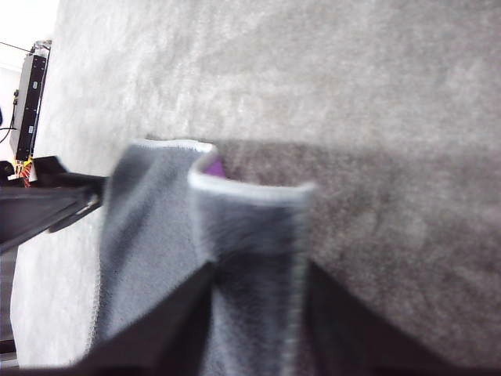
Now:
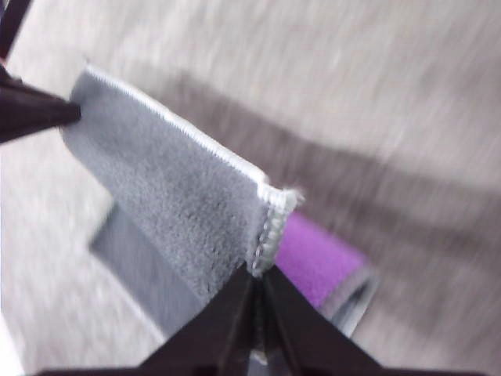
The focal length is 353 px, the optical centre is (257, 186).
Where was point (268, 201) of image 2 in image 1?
moved
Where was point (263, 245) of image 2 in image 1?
moved
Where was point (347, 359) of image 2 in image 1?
on the gripper
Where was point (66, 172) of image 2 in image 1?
[66, 322]
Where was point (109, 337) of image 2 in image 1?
out of view
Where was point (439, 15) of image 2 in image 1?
[330, 197]
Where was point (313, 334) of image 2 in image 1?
on the gripper
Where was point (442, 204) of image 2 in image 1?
out of view
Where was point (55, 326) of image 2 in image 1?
out of view
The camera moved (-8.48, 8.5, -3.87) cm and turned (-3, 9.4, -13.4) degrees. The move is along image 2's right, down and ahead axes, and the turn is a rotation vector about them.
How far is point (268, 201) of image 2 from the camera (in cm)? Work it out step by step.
Match in image 1: it moved, so can't triangulate
Estimated depth ≈ 11.0 cm
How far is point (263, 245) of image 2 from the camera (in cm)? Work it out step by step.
Match in image 1: it moved, so can't triangulate
Estimated depth ≈ 11.0 cm
